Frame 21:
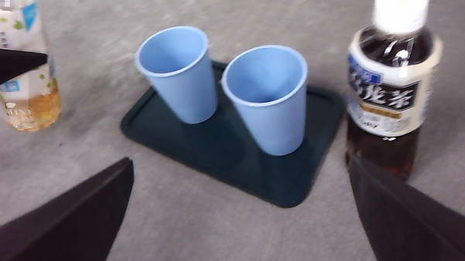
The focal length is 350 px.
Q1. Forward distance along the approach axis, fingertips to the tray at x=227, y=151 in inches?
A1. 9.9

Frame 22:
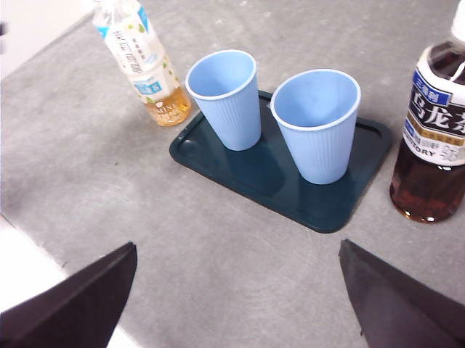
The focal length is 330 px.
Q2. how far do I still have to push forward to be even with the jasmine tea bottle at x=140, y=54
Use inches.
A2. 13.3

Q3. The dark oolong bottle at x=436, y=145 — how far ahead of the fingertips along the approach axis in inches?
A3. 5.0

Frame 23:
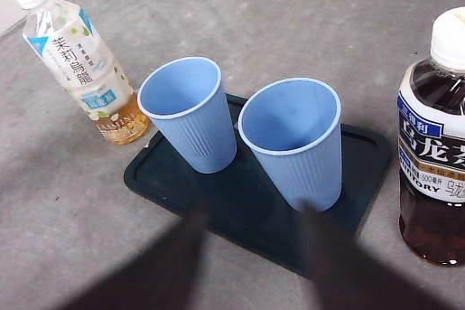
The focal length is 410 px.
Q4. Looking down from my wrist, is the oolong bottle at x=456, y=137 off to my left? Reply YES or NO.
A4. NO

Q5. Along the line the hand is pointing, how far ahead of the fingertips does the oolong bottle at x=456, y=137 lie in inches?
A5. 3.7

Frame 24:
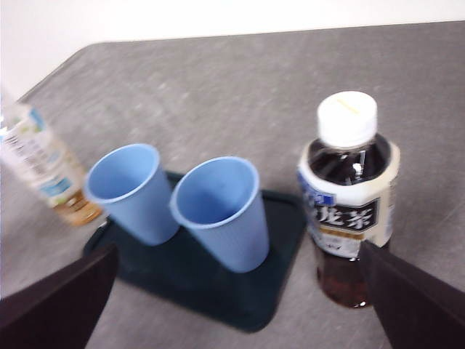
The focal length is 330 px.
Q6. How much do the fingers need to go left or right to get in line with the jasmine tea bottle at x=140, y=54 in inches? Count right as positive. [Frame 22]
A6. -4.9

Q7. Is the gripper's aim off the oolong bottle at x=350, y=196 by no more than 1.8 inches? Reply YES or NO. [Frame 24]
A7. NO

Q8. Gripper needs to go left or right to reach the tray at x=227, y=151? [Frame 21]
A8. left

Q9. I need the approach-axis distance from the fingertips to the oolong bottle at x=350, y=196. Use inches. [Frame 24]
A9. 2.9

